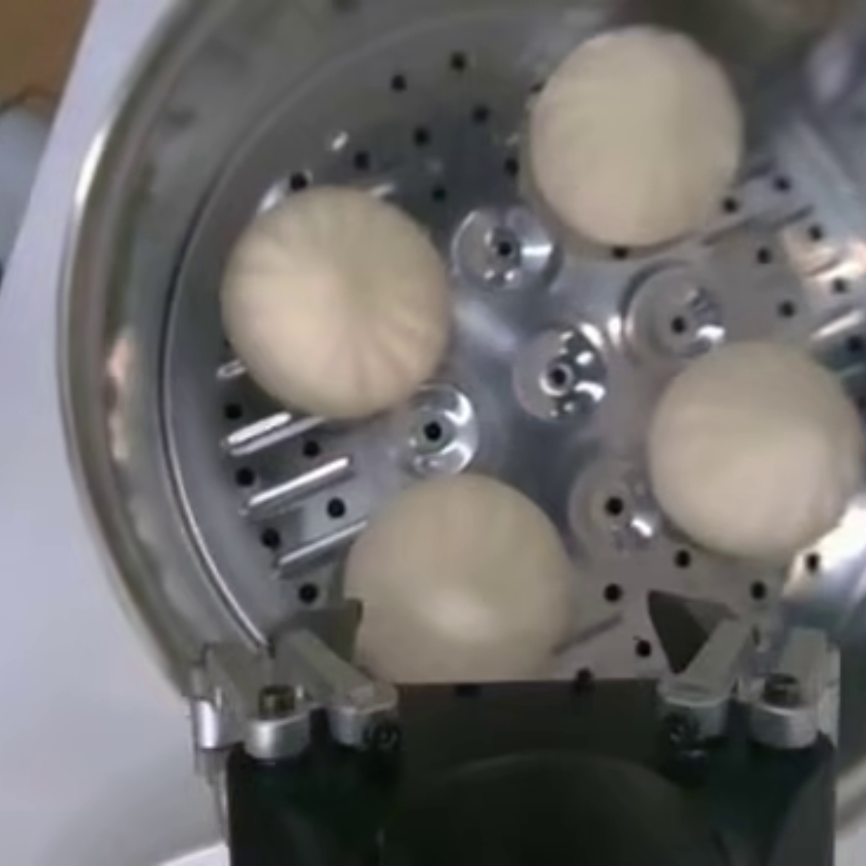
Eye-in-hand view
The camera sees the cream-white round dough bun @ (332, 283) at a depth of 23.4 cm.
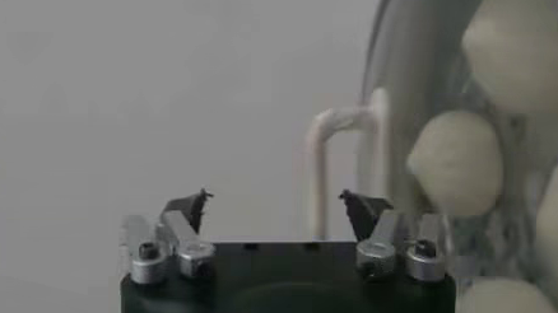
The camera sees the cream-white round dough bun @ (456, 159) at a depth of 26.4 cm.
